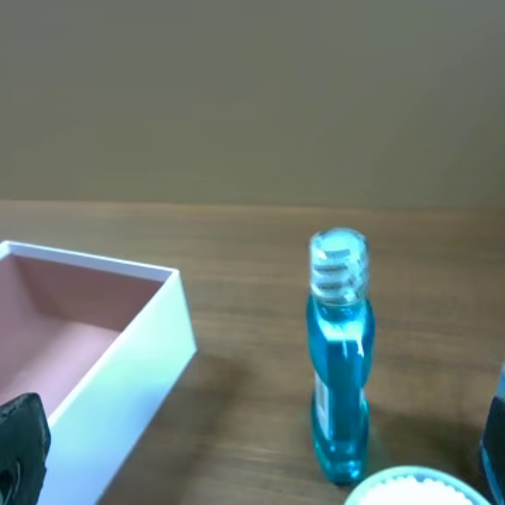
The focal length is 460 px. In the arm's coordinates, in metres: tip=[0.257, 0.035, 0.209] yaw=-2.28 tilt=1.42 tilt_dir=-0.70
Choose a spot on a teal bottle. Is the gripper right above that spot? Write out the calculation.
Teal bottle: pixel (340, 309)
Going straight down, the gripper lands: below the picture
Error right in the picture: about 0.029 m
Error up in the picture: about 0.129 m
Picture right, in the arm's axes = (cos(yaw), sin(yaw)) = (cos(-2.28), sin(-2.28)) = (-0.651, -0.759)
Picture up, in the arm's axes = (-sin(yaw), cos(yaw)) = (0.759, -0.651)
Move = error right * picture right + error up * picture up = 0.029 * (-0.651, -0.759) + 0.129 * (0.759, -0.651) = (0.079, -0.106) m
New position = tip + move = (0.257, 0.035) + (0.079, -0.106) = (0.336, -0.071) m
Length of the move = sqrt(0.079^2 + (-0.106)^2) = 0.132 m
Lined up (within 0.02 m)? 0.132 >= 0.02, so no
